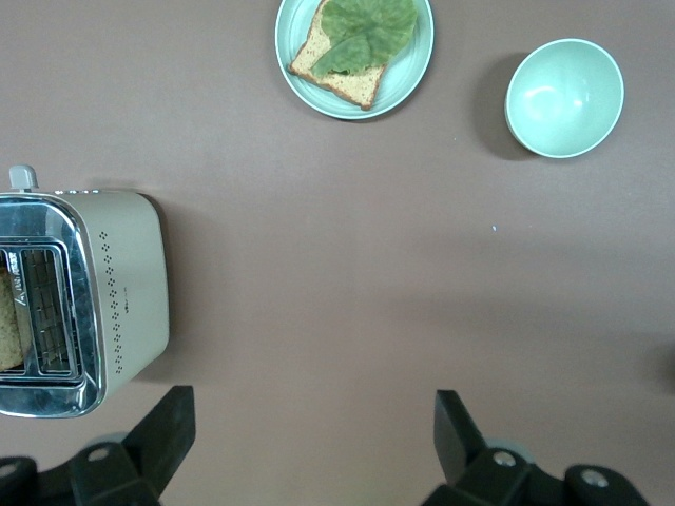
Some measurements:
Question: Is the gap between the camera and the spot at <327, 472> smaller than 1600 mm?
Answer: Yep.

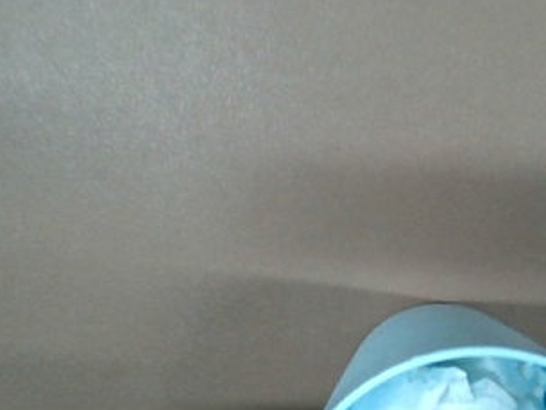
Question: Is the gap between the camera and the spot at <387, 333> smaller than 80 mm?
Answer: Nope.

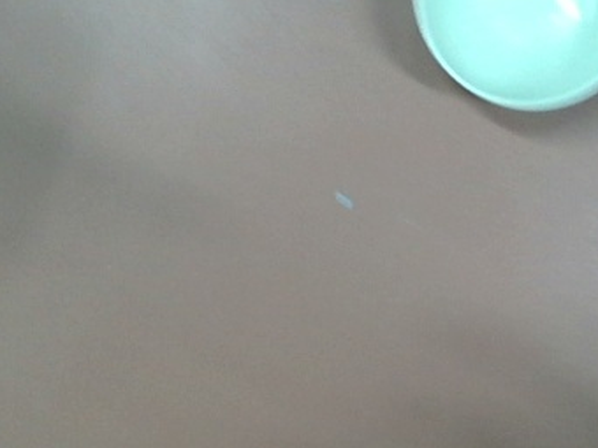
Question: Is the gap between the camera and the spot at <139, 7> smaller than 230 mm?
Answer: Nope.

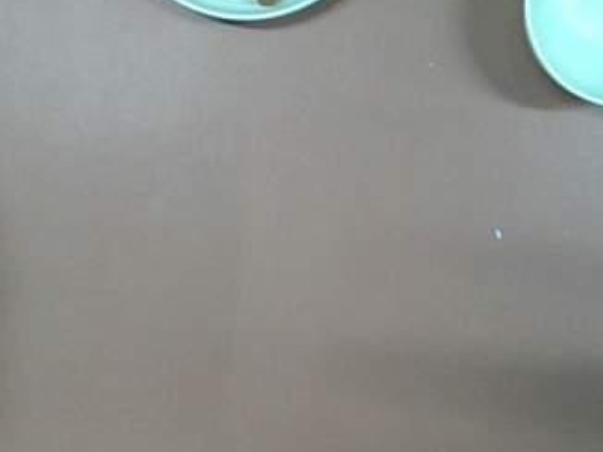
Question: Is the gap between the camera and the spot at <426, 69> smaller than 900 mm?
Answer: Yep.

